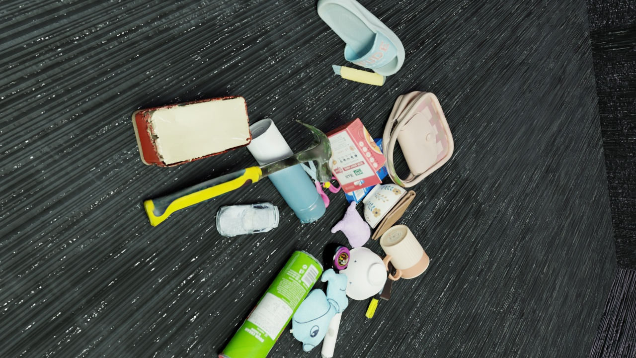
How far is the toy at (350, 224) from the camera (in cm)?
100.6
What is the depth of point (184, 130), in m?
0.657
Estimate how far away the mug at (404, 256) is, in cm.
109.6
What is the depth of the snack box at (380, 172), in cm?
103.4
